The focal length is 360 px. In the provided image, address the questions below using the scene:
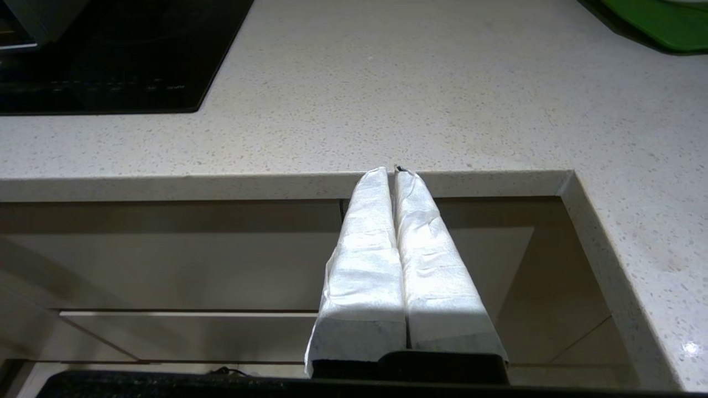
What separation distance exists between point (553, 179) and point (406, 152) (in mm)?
139

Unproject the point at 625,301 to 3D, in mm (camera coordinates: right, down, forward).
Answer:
(198, 74, 258)

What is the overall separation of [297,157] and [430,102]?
159 mm

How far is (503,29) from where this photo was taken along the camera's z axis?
0.485 m

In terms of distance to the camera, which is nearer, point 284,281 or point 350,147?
point 350,147

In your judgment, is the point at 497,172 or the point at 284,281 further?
the point at 284,281

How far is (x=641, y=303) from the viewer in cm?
24.2

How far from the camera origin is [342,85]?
1.358 feet

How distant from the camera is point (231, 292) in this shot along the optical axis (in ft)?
1.633

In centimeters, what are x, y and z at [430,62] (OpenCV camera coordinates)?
(9.2, -17.2, 43.8)

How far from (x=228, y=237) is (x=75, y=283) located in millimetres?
269

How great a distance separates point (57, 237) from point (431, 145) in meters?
0.420

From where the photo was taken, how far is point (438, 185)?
0.327 m

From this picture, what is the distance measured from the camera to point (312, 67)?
0.443 meters

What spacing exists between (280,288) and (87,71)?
38.3 cm

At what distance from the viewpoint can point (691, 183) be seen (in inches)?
12.12

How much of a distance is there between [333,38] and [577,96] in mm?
313

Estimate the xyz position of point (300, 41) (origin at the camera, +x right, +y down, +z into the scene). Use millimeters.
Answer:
(-77, -221, 490)

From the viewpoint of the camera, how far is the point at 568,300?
40.5cm

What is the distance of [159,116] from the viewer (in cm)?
39.3
